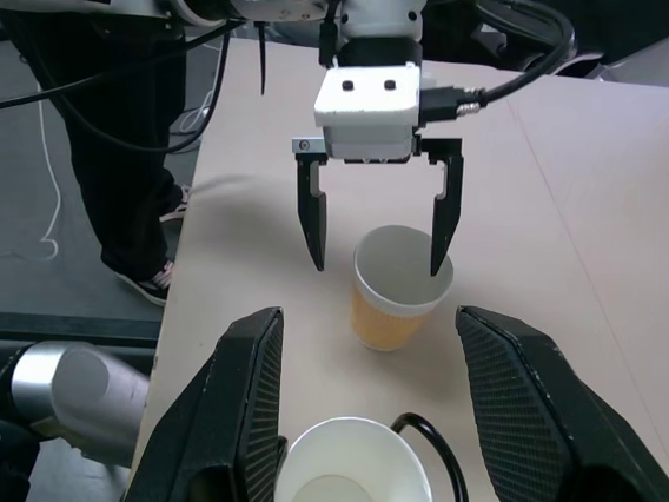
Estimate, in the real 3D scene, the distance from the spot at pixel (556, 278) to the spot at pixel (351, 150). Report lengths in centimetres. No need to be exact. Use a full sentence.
Between the spot at pixel (556, 278) and the spot at pixel (351, 150), the distance is 31 centimeters.
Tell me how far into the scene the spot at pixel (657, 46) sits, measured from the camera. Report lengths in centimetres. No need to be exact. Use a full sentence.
The spot at pixel (657, 46) has a depth from the camera of 107 centimeters.
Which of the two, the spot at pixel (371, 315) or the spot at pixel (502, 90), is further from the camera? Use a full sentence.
Of the spot at pixel (371, 315) and the spot at pixel (502, 90), the one farther from the camera is the spot at pixel (371, 315).
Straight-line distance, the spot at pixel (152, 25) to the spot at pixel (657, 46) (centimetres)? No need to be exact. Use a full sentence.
From the spot at pixel (152, 25) to the spot at pixel (657, 46) it is 118 centimeters.
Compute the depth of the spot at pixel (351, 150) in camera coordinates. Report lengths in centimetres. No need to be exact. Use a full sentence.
The range from the camera to the spot at pixel (351, 150) is 23 centimeters.
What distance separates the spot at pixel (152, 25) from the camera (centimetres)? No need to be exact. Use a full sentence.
Looking through the camera, the spot at pixel (152, 25) is about 32 centimeters away.
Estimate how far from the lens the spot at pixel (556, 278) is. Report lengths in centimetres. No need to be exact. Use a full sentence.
The depth at the spot at pixel (556, 278) is 46 centimeters.
